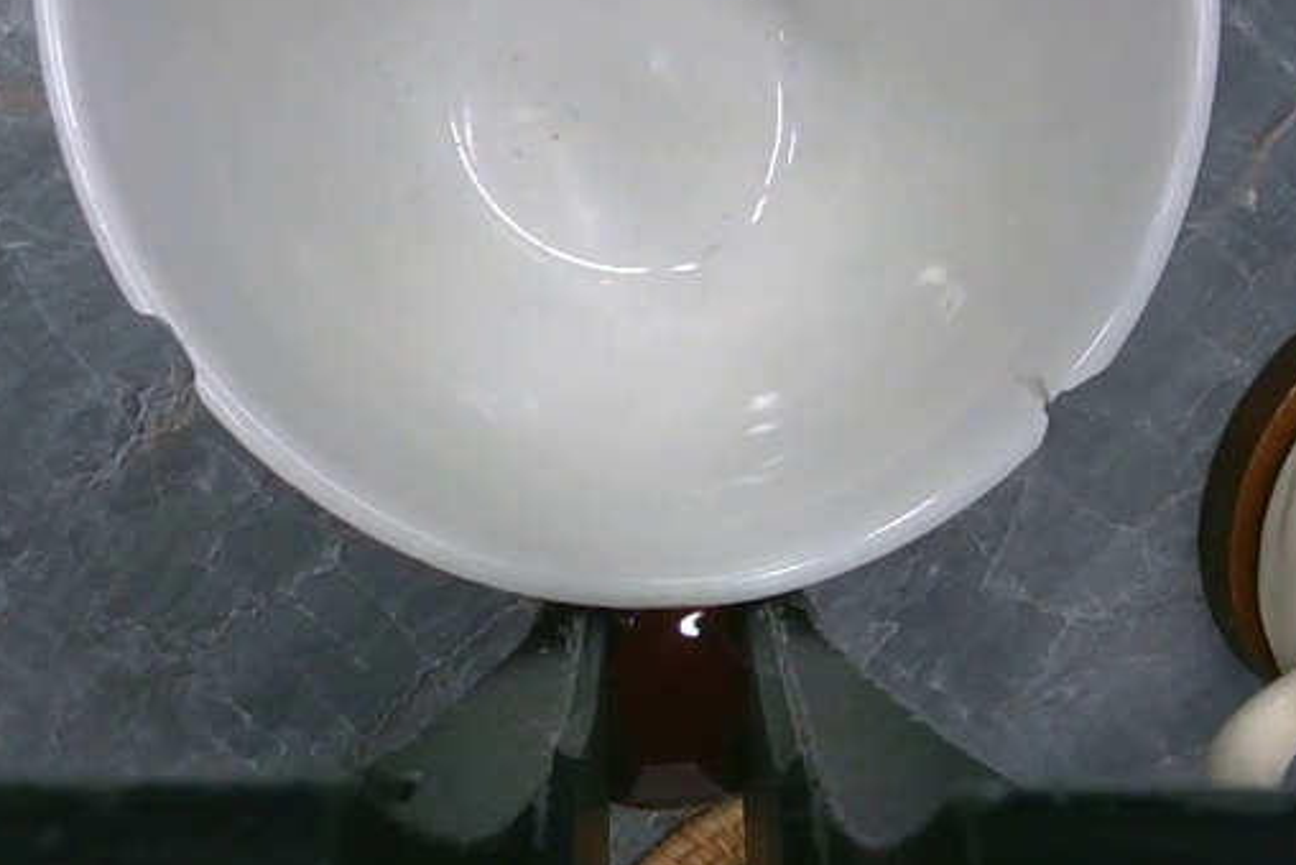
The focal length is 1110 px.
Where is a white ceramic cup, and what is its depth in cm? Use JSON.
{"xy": [636, 156], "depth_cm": 16.4}
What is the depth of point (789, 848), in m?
0.08
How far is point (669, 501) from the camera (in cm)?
12.6
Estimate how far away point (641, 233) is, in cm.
16.5
